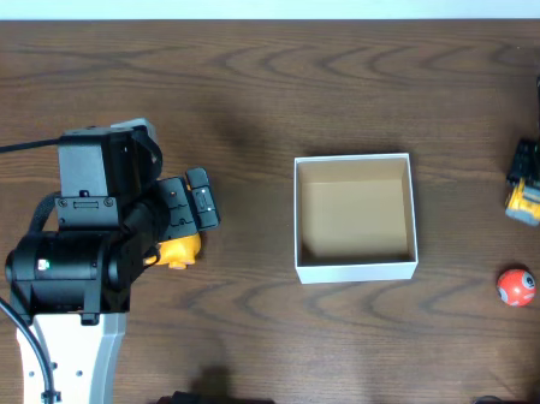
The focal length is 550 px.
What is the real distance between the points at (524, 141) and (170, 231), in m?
0.538
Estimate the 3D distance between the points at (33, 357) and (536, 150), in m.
0.658
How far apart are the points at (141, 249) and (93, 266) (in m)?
0.063
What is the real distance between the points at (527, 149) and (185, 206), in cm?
51.7
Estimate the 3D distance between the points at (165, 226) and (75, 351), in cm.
19.8
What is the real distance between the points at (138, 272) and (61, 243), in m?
0.067
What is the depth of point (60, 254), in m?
0.403
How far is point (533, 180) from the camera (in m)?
0.811
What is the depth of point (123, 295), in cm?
43.8
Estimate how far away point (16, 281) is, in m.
0.399
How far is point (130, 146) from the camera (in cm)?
47.1
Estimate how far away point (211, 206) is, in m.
0.598
